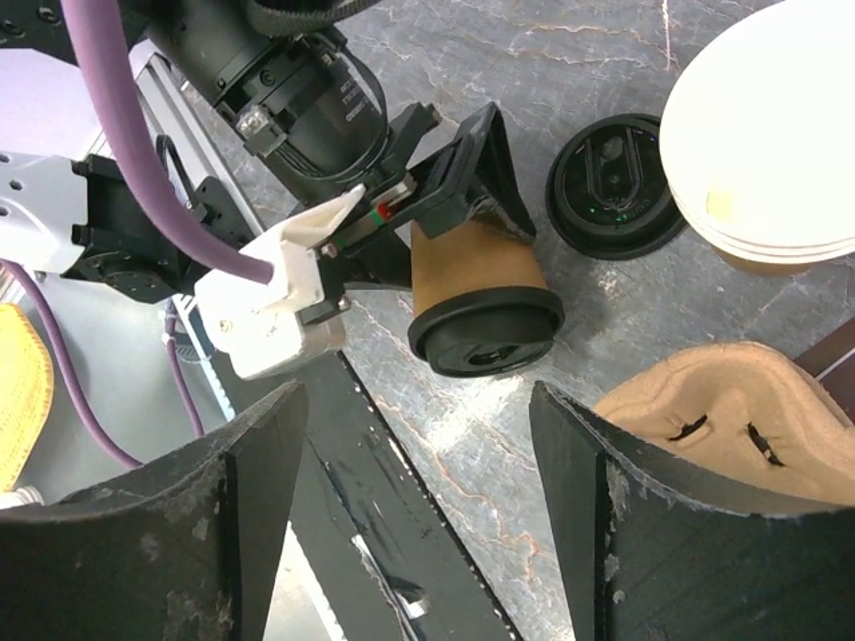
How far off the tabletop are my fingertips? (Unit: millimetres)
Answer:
193mm
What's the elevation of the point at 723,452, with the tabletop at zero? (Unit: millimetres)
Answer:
32mm
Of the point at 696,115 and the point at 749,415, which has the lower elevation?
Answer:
The point at 749,415
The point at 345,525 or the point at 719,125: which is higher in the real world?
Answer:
The point at 719,125
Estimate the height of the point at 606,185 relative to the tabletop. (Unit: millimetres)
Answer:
18mm
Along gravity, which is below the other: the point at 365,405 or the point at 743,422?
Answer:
The point at 365,405
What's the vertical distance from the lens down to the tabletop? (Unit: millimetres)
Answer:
323mm
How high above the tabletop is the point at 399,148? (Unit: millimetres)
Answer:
146mm
